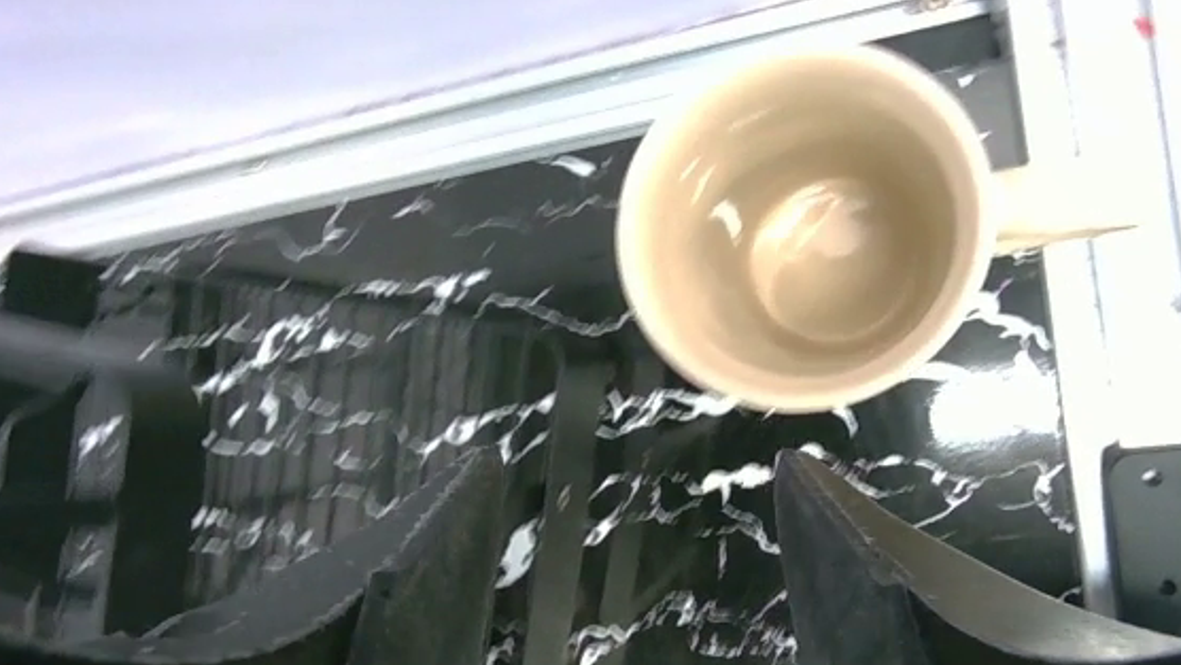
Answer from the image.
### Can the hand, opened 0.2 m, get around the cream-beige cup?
Yes

